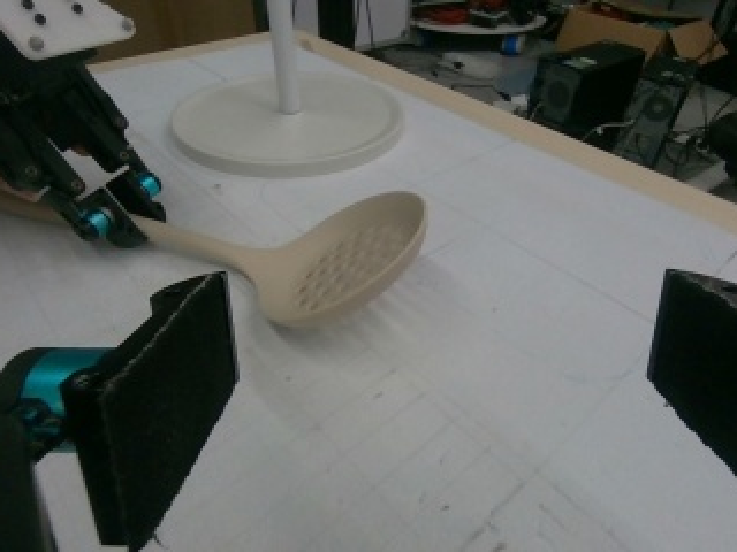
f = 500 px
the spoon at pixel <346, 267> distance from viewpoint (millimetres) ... 277
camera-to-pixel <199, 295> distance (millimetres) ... 83
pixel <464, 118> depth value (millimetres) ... 484
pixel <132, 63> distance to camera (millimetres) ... 608
